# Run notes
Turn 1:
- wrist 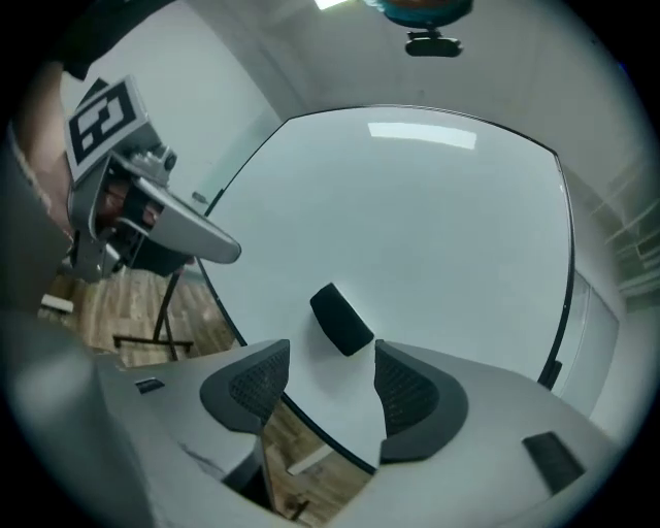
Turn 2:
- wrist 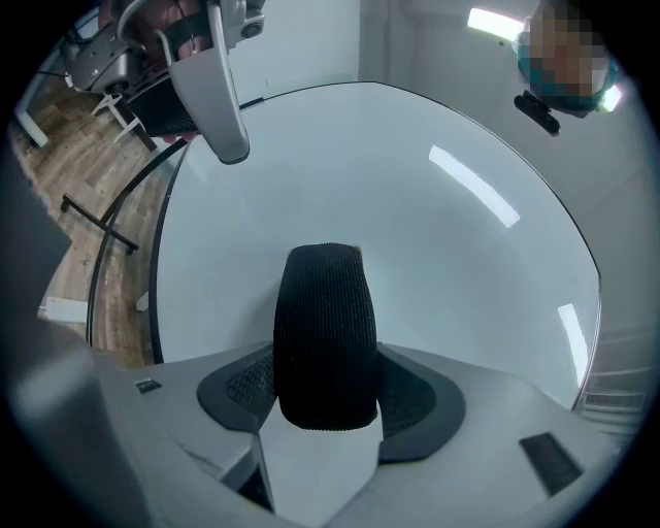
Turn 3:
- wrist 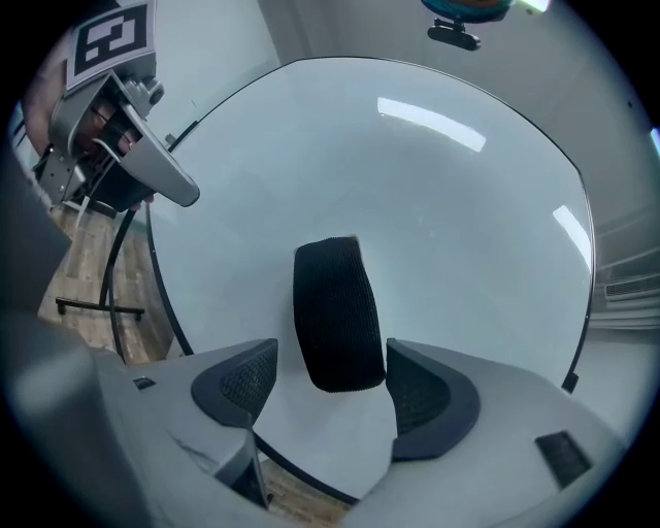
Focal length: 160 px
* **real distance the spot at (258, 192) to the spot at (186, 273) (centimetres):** 15.4
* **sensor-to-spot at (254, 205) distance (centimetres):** 17.7
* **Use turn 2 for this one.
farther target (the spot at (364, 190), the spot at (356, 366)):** spot at (364, 190)
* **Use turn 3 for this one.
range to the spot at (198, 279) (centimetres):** 16.7
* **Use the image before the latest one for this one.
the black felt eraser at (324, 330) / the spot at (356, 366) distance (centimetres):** 2.8
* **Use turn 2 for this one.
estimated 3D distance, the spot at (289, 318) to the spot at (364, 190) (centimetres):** 15.3
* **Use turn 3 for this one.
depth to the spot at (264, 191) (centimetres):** 17.9
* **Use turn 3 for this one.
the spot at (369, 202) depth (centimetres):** 15.0
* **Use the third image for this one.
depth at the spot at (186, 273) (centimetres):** 17.3
